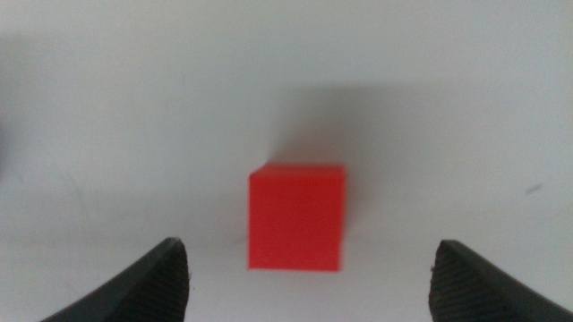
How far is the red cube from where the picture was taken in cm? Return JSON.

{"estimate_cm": 18.3}

